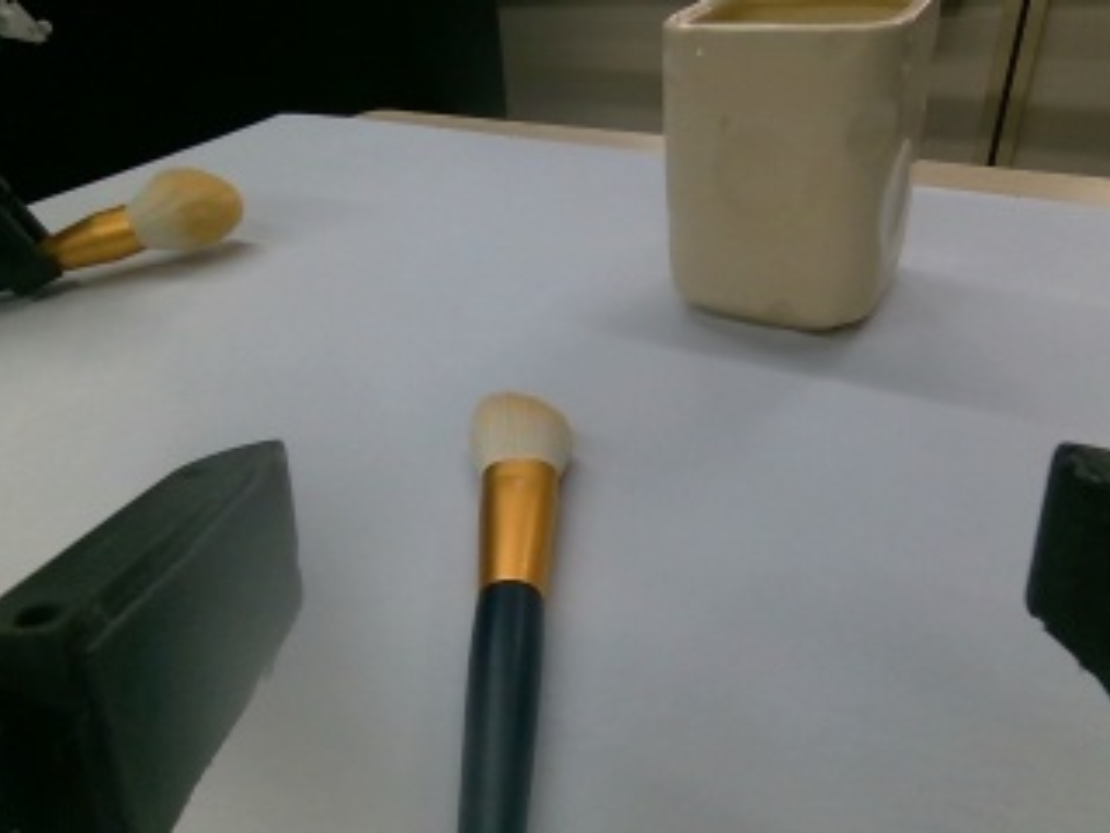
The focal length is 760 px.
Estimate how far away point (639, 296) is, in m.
0.33
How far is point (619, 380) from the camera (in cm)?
27.7
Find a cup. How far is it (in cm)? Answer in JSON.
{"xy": [796, 78], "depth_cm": 23.5}
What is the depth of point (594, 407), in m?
0.26
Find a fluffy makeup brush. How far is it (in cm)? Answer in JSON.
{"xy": [182, 216], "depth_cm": 38.9}
